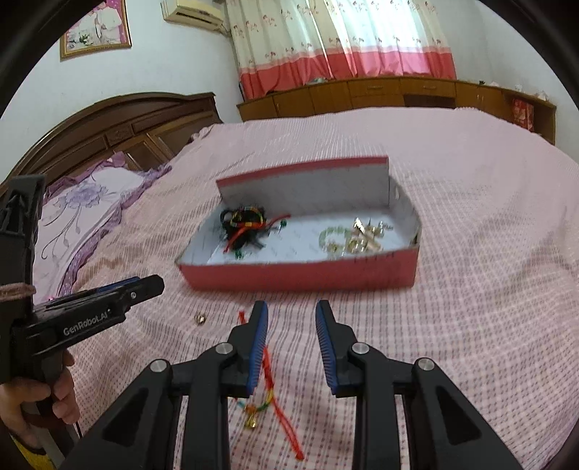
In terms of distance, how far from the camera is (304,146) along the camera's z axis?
2.127ft

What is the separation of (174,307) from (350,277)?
0.223 metres

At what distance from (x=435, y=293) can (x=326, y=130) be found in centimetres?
76.9

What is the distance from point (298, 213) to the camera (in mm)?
363

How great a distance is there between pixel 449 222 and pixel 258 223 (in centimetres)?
27.9

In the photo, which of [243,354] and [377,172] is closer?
[243,354]

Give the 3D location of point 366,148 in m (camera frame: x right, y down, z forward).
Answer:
(0.202, -0.269, 0.517)

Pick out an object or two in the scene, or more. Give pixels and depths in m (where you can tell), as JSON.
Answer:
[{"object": "red cord bracelet", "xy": [269, 377]}, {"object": "purple floral pillow", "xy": [87, 203]}, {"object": "wooden headboard", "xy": [119, 127], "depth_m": 0.810}]

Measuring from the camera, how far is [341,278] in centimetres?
20.8

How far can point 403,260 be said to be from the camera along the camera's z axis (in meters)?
0.185

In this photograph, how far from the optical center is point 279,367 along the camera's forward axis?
0.168 m

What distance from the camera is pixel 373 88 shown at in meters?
1.555

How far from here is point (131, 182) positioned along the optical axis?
675mm

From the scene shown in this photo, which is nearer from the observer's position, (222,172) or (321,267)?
(321,267)

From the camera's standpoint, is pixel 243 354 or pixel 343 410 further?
pixel 343 410

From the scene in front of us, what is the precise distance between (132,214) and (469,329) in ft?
2.569

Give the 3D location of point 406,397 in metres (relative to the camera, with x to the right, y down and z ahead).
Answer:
(0.044, 0.055, 0.061)

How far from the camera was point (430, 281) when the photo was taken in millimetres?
196
